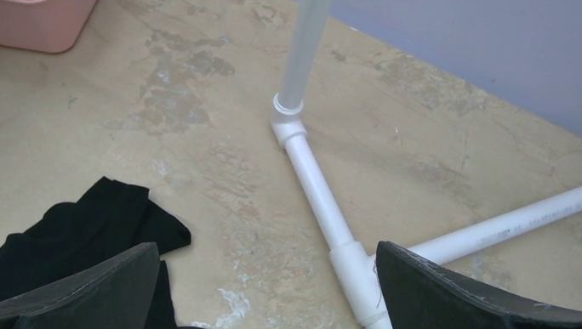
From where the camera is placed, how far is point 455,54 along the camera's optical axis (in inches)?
20.60

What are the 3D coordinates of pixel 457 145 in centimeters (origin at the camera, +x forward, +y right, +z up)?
(47.1, 20.7, 2.4)

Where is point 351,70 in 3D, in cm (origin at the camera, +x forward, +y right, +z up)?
(50.9, 8.3, 12.8)

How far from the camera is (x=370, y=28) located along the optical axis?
55.2 centimetres

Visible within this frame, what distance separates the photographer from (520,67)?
0.498m

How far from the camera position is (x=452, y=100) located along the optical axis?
511 mm

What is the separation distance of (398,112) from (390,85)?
47 millimetres

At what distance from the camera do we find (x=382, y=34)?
21.62 inches

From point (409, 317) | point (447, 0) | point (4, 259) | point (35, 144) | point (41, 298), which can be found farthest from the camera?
point (447, 0)

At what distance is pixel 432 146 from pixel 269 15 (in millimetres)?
296

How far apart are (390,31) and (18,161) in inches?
19.69

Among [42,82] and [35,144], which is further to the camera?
[42,82]

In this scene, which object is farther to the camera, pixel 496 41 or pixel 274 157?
pixel 496 41

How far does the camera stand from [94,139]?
15.43 inches

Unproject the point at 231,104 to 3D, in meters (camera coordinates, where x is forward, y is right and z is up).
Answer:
(0.447, -0.074, 0.074)

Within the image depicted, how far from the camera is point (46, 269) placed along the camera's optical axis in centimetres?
30.3

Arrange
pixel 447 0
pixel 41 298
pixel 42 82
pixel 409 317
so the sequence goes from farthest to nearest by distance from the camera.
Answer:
1. pixel 447 0
2. pixel 42 82
3. pixel 409 317
4. pixel 41 298

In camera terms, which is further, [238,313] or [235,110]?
[235,110]

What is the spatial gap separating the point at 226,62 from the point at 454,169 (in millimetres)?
314

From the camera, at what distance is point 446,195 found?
16.92 inches

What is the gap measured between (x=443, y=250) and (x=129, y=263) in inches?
12.87

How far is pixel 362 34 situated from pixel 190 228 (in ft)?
1.250

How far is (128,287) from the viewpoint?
11.1 centimetres
